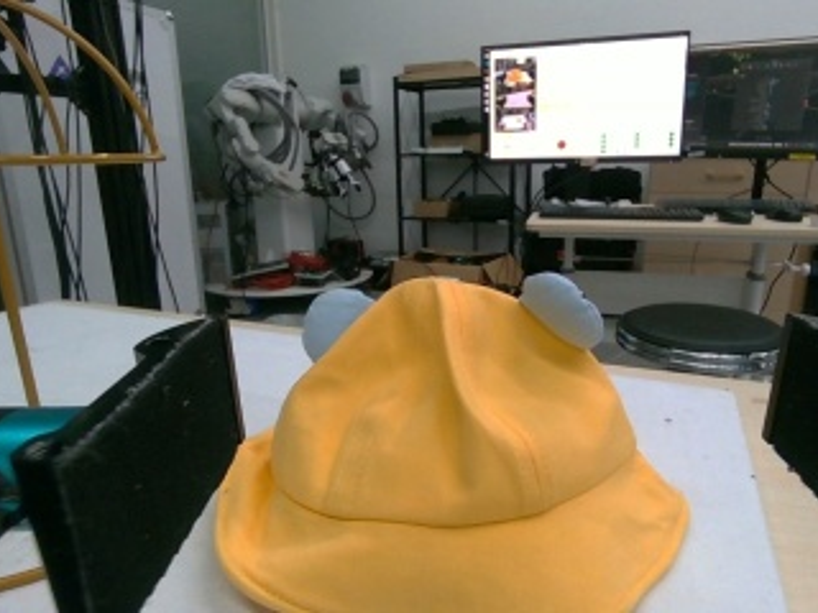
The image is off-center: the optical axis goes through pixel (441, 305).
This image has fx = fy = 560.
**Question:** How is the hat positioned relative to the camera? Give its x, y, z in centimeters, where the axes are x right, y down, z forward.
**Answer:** (0.3, 7.2, 22.1)

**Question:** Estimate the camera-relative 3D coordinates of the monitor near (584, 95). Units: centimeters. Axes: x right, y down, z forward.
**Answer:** (43.7, -64.6, 170.4)

